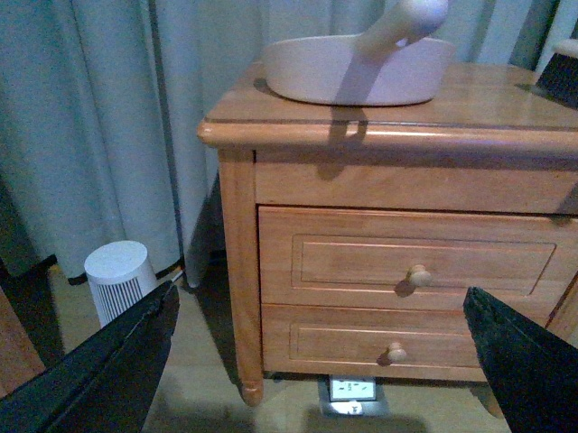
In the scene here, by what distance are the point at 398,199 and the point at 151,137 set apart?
50.2 centimetres

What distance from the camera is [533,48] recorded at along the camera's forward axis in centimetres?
63.0

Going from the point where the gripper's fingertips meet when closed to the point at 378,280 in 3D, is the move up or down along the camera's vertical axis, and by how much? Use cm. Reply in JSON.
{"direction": "down", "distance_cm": 4.9}

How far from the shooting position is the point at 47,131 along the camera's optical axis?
0.64 metres

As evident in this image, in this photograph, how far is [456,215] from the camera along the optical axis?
37.8cm

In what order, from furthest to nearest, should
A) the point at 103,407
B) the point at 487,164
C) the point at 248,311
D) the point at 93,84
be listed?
the point at 93,84, the point at 248,311, the point at 487,164, the point at 103,407

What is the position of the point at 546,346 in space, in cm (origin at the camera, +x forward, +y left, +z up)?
(7.3, -5.3, -2.6)

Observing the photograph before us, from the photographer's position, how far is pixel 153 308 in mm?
86

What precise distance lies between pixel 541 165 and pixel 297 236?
25.0 centimetres

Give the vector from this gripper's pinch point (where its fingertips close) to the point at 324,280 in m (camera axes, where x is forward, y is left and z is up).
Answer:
(0.336, -0.035, -0.050)

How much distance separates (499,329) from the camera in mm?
85

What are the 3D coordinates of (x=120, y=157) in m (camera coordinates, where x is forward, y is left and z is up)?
(0.671, 0.314, 0.120)

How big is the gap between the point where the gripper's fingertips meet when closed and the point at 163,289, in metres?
0.04

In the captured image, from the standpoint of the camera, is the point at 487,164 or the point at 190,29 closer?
the point at 487,164

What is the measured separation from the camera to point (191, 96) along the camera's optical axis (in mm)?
632

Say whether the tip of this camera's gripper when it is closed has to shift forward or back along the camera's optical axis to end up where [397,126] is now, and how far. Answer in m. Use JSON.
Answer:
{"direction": "forward", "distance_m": 0.218}

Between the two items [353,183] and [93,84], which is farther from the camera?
[93,84]

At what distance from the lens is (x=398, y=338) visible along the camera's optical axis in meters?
0.49

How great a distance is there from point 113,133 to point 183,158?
12.9cm

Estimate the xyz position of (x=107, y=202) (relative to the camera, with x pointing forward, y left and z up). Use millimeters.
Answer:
(769, 390, 41)

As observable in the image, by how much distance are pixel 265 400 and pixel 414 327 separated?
30.6 centimetres

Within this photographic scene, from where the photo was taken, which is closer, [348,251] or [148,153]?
[348,251]

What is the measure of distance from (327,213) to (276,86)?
158 mm

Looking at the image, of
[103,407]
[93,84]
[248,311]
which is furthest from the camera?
[93,84]

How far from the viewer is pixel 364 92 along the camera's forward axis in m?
0.36

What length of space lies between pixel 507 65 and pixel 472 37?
8.8 cm

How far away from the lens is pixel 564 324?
45.3cm
